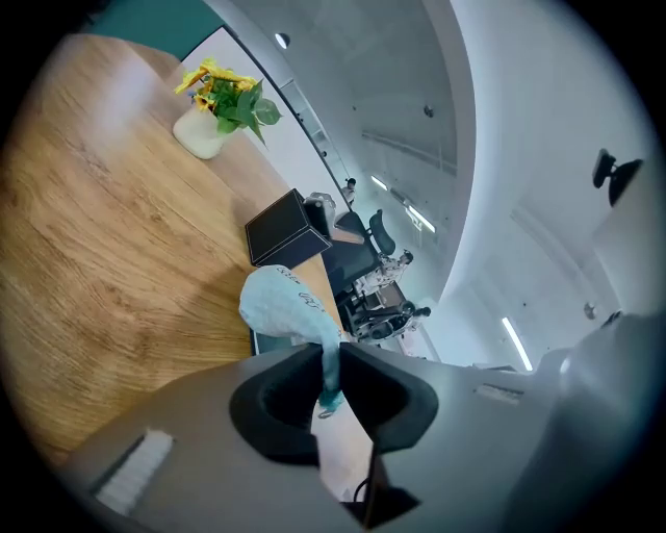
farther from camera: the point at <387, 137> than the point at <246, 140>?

Yes

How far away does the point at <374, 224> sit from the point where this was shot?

Looking through the camera, the point at <374, 224> is about 99.4 cm away.

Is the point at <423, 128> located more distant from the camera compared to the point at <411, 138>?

No

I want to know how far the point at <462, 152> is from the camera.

From the viewpoint of this photo, the point at <462, 152> is 102.9 cm away.

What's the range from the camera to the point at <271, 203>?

Looking through the camera, the point at <271, 203> is about 42.5 cm away.

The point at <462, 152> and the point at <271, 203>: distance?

The straight-line distance between the point at <462, 152> and the point at <271, 203> is 175.5 cm.

